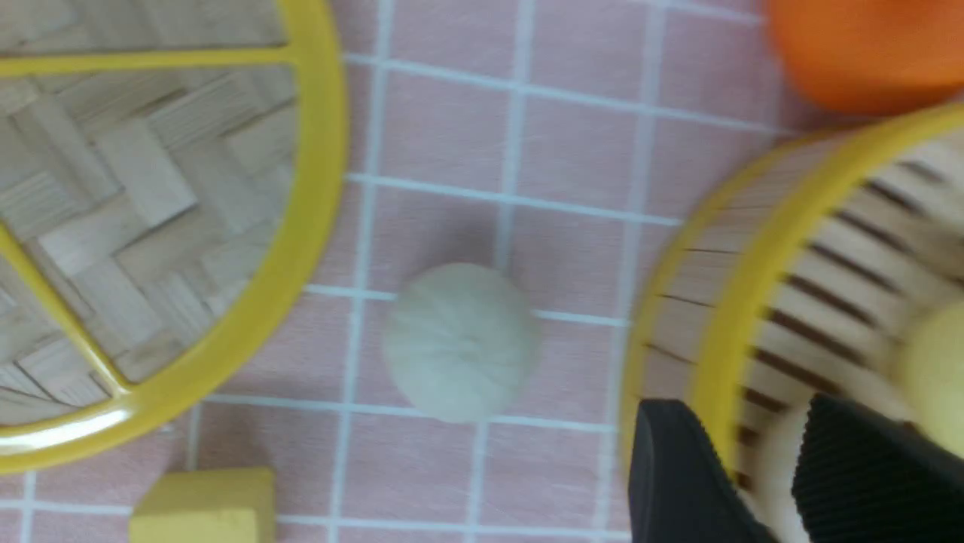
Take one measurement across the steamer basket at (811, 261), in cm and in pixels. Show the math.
Physical size: about 7.7 cm
Edges: (719, 188), (859, 364)
Size in pixels = sqrt((859 - 719)^2 + (364 - 188)^2) = 225 px
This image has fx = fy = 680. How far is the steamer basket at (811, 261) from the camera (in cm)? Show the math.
Depth = focal length * physical size / size in pixels = 680 * 7.7 / 225 = 23.3 cm
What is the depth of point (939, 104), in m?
0.216
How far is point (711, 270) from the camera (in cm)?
21.1
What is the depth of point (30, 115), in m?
0.182
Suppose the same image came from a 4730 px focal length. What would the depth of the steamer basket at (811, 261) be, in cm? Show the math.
Depth = focal length * physical size / size in pixels = 4730 * 7.7 / 225 = 161.9 cm
